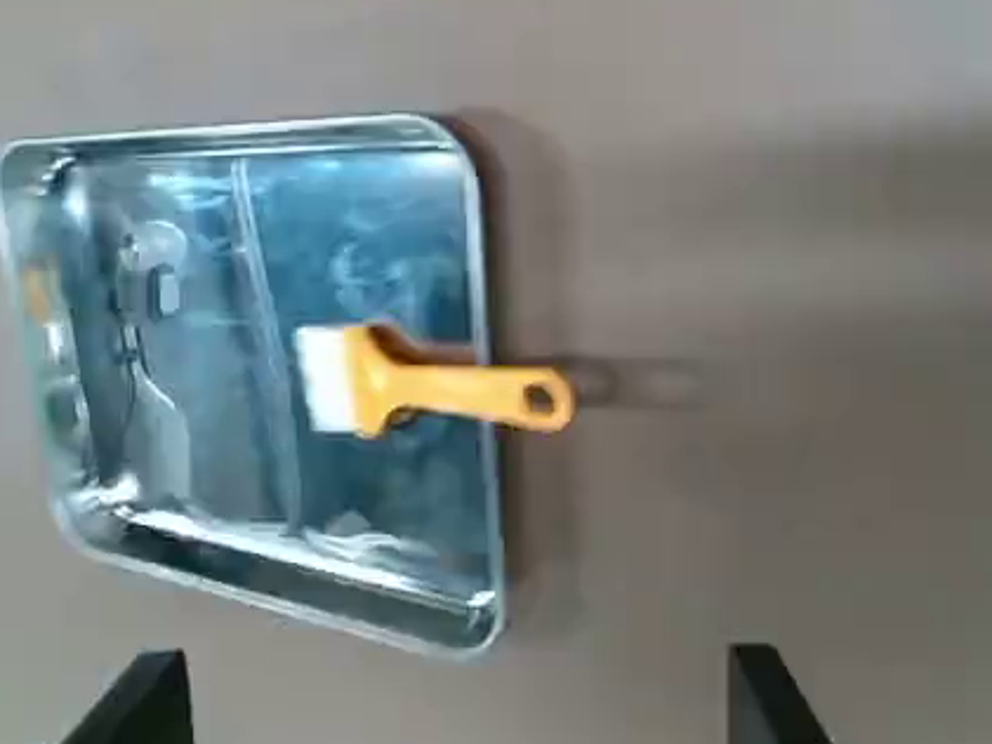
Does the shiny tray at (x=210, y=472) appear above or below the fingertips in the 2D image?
above
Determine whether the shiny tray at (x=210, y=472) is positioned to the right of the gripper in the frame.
no
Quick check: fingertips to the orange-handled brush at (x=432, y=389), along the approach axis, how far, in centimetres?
17.4 centimetres
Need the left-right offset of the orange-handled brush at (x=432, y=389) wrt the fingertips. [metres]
left 0.022 metres
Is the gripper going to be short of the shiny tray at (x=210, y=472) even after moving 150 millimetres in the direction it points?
yes
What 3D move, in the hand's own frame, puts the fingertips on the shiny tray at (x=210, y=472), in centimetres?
left 13.7 centimetres, down 4.4 centimetres, forward 27.1 centimetres
